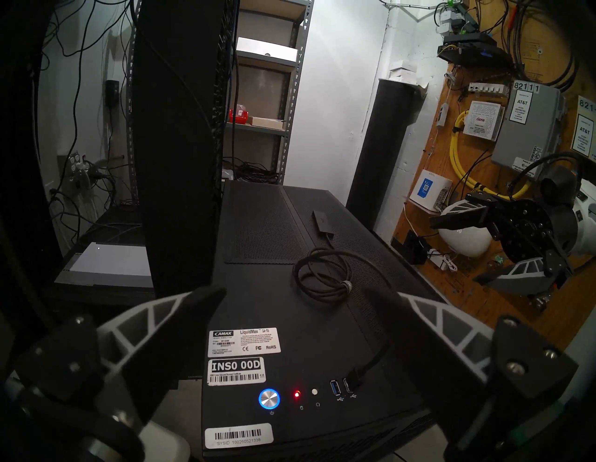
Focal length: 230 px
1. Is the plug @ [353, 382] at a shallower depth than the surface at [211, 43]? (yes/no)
yes
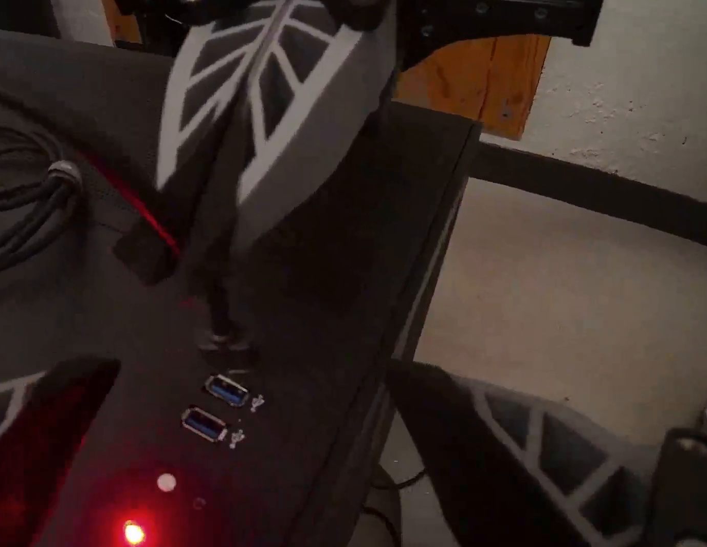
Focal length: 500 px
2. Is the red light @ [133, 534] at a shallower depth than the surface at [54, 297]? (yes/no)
yes
